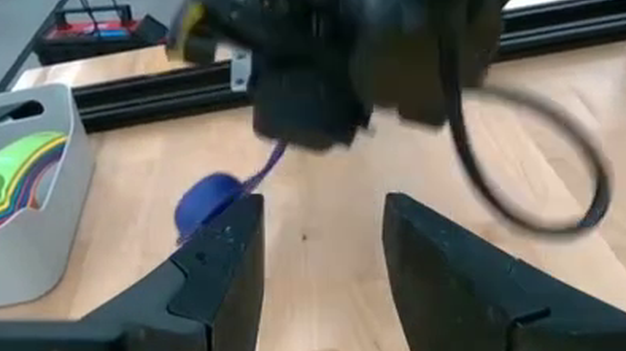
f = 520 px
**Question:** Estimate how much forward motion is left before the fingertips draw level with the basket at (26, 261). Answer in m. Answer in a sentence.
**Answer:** The gripper's remaining advance to be level with the basket at (26, 261) is 0.21 metres.

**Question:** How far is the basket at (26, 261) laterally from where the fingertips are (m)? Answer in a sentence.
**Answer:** To line the gripper up with the basket at (26, 261), it needs to move 0.19 metres left.

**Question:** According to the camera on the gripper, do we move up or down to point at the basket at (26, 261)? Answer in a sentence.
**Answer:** From the wrist cam's viewpoint, getting the tool on the basket at (26, 261) means going down.

